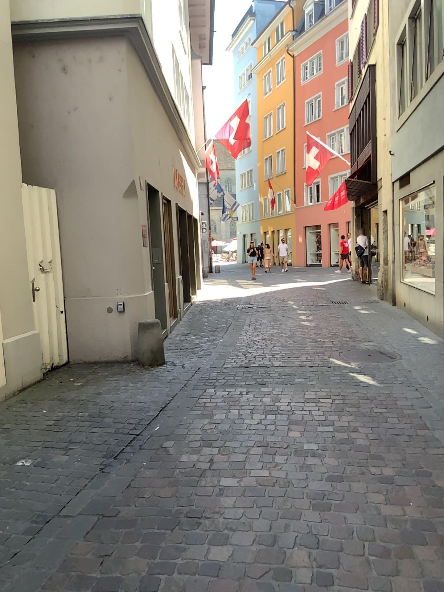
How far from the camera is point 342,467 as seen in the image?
3.05 meters

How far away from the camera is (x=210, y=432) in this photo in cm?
371

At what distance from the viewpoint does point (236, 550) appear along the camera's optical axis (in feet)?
7.32

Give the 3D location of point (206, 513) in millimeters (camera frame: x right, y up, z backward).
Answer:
(-89, -1138, -2566)

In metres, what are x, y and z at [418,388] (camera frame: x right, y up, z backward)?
(1.83, -0.88, -4.61)

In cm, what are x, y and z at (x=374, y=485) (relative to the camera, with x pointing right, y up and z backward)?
(86, -109, -281)

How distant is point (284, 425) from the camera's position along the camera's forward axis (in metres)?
3.79

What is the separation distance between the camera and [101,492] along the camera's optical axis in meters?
2.87

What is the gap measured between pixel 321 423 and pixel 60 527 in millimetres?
2058

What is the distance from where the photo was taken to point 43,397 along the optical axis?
4.70 metres

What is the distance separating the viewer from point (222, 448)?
339 cm

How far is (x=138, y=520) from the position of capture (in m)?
2.55

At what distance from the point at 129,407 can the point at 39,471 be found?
1.29m

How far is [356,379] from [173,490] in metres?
2.68

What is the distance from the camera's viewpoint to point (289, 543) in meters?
2.27
